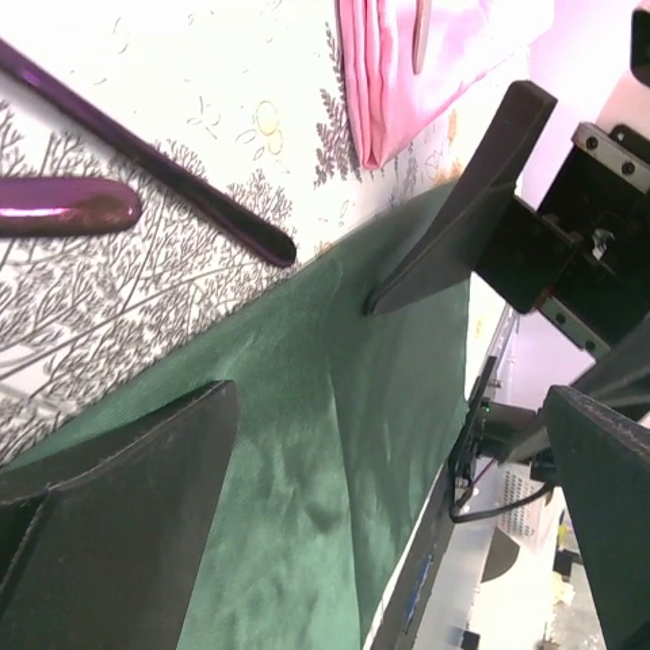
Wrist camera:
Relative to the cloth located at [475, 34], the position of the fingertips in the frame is lower.
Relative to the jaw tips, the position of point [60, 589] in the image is lower.
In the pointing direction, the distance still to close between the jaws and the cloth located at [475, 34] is 0.254 metres.
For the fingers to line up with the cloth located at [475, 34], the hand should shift 0.048 metres right.
